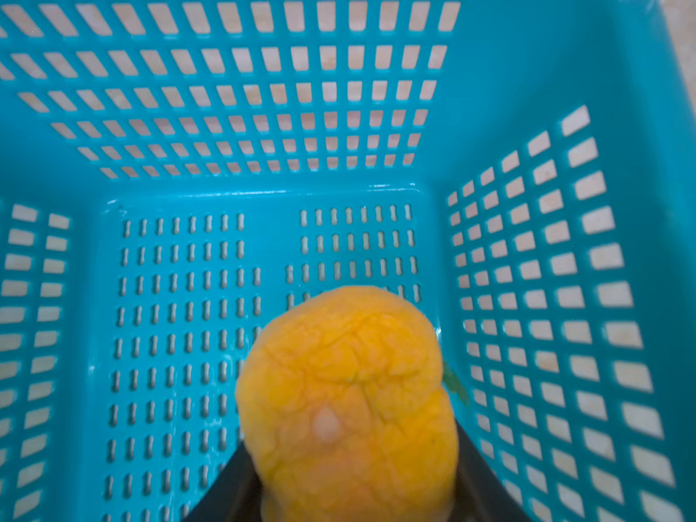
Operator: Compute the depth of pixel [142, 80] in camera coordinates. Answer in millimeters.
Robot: 113 millimeters
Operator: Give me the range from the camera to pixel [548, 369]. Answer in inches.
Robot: 4.4 inches
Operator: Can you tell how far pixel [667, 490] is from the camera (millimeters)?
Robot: 78 millimeters
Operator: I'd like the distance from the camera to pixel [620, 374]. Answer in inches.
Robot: 3.5 inches
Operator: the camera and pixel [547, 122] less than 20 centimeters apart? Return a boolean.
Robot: True
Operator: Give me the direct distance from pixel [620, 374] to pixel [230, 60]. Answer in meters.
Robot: 0.164 meters
